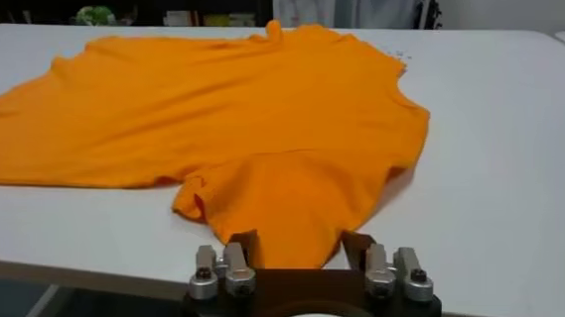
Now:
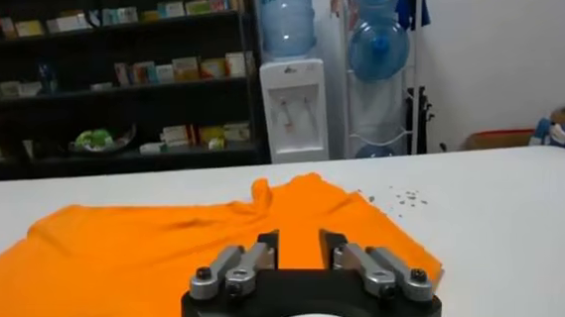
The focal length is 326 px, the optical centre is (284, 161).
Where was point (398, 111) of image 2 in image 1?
[407, 18]
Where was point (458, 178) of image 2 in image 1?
[443, 46]
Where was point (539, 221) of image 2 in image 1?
[497, 72]
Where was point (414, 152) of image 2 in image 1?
hidden
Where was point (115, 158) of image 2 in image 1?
hidden
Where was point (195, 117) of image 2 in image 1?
[200, 4]
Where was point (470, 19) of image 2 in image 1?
out of view
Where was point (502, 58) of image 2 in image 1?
out of view
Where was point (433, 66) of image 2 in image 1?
out of view
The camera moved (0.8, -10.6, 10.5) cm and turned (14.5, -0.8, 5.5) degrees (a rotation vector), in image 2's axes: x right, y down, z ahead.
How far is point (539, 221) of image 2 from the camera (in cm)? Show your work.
Match in image 1: (497, 72)
Lens distortion: small
Corrected for the turn = (497, 72) rotated by (-14.5, 0.8, -5.5) degrees = (489, 137)
Parallax in y = 137 − 221 = -84 px
Pixels from centre = 137 − 161 = -24 px
Depth = (focal length × move down − pixels from centre × move ahead) ÷ parallax = (326 × (-10.6) − (-24) × 10.5) ÷ (-84) = (-3455.6 − (-252)) ÷ (-84) = -3203.6 ÷ (-84) = 38.1 cm
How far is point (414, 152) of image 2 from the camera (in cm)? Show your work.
Match in image 1: hidden, so can't triangulate
Depth by eye ≈ 164.3 cm
